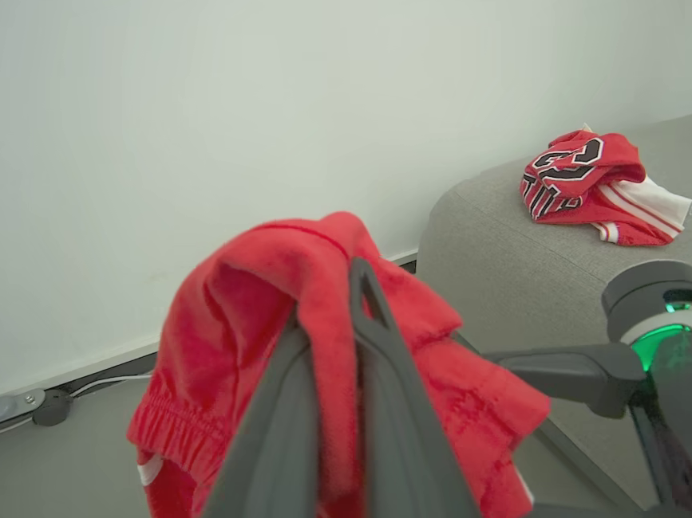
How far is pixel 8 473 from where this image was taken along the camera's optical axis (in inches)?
19.76

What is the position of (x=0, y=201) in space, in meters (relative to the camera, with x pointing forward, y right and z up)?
(0.425, -0.406, 0.068)

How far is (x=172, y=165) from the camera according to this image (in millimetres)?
509

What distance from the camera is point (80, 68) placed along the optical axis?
40.1 cm

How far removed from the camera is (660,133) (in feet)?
2.24

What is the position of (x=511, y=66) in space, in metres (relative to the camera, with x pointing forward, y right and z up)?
(0.710, 0.301, 0.351)

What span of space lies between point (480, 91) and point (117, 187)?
0.62m

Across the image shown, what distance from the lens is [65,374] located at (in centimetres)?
57.4

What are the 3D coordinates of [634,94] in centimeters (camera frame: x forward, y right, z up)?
(95.7, 70.9, 40.5)

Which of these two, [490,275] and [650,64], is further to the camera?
[650,64]

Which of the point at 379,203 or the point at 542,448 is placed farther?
the point at 379,203

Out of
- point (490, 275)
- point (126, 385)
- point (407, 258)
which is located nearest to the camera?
point (490, 275)

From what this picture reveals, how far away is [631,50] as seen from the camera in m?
0.85

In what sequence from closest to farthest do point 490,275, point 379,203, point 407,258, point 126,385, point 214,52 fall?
point 214,52, point 490,275, point 126,385, point 379,203, point 407,258

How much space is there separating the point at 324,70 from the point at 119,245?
0.38 m

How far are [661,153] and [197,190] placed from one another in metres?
0.71

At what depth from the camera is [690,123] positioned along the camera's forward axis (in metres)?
0.70

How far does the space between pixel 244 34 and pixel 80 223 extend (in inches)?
12.65

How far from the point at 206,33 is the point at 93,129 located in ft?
0.58

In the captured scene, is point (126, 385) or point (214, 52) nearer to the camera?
point (214, 52)

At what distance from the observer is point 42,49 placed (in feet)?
1.23

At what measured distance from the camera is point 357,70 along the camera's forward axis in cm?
56.9

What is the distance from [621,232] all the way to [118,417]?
2.376 ft
